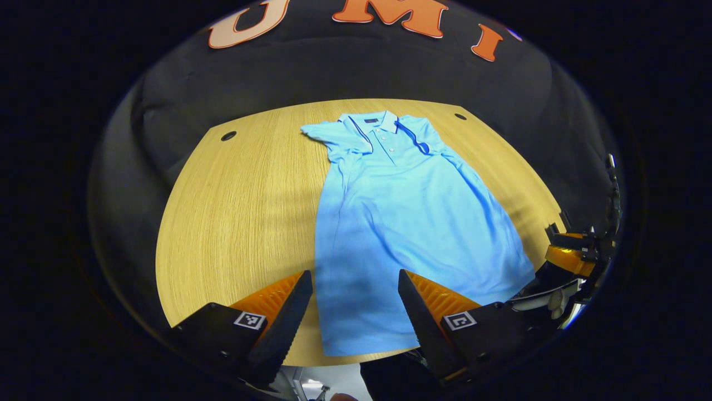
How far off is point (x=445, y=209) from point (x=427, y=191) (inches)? 1.9 in or so.
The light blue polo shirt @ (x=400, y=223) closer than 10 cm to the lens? no
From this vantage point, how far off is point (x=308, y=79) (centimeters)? Approximately 43.0 cm.
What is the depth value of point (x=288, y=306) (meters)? The depth is 0.090 m.
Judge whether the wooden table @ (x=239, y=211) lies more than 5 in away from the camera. yes
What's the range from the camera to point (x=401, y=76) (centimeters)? About 46.6 cm.
